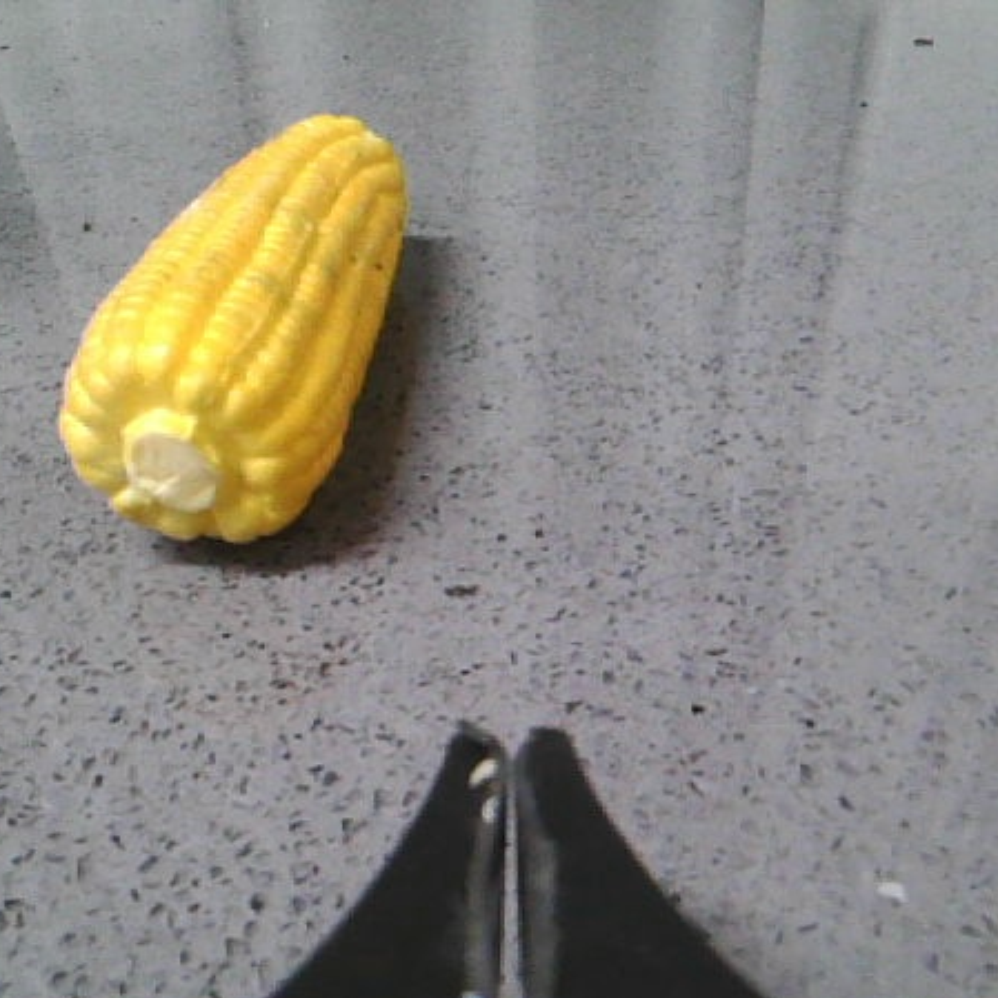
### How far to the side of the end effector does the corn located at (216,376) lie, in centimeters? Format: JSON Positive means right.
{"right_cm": -4.9}

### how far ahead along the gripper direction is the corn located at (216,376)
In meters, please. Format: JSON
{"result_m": 0.085}

